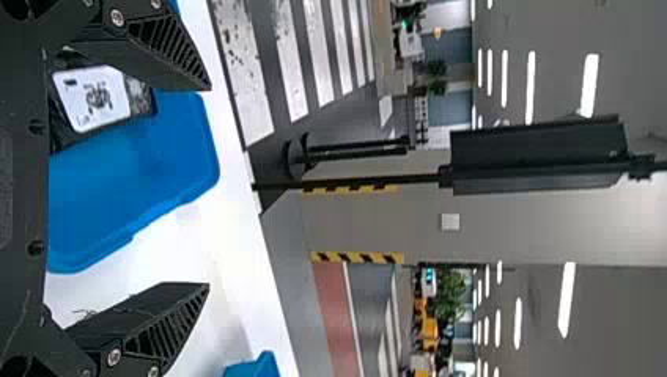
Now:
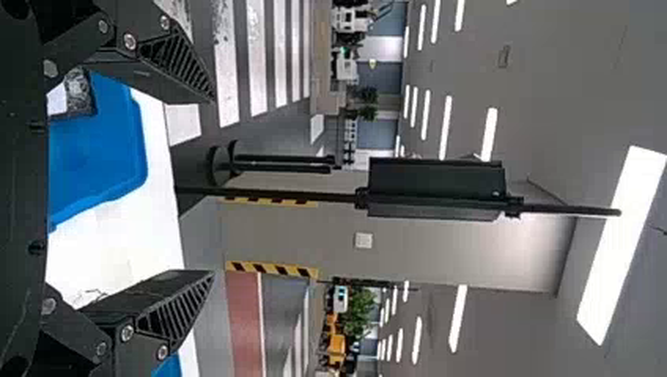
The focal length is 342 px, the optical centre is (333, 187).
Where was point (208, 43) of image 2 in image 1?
[270, 39]
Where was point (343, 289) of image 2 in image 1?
[431, 273]
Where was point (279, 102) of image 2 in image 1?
[345, 89]
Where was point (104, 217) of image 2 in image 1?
[185, 220]
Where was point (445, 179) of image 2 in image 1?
[547, 144]
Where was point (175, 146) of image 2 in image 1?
[251, 146]
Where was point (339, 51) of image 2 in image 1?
[400, 26]
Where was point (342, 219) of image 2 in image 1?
[424, 201]
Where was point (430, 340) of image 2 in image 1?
[533, 322]
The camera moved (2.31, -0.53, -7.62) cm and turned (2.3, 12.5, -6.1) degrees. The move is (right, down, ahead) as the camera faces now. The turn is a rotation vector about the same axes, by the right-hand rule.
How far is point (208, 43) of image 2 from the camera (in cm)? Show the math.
In image 1: (270, 39)
Lens distortion: small
Corrected for the turn = (270, 39) rotated by (-2.3, -12.5, 6.1) degrees = (207, 36)
Parallax in y = 36 - 43 = -7 px, too small to triangulate
Depth ~ 237.2 cm
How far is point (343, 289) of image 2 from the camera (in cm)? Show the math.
In image 1: (431, 273)
Lens distortion: small
Corrected for the turn = (431, 273) rotated by (-2.3, -12.5, 6.1) degrees = (345, 290)
Parallax in x = 345 - 343 = 2 px, too small to triangulate
Depth ~ 1043.8 cm
